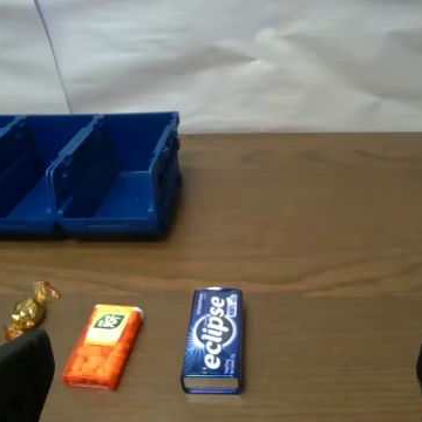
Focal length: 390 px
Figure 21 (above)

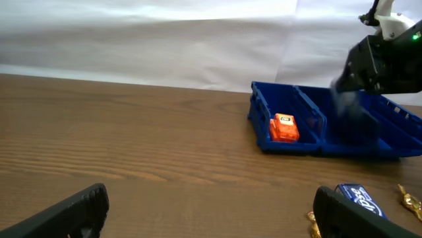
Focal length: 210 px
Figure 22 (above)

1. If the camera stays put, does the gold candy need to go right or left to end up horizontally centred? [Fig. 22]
left
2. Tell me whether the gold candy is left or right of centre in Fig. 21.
left
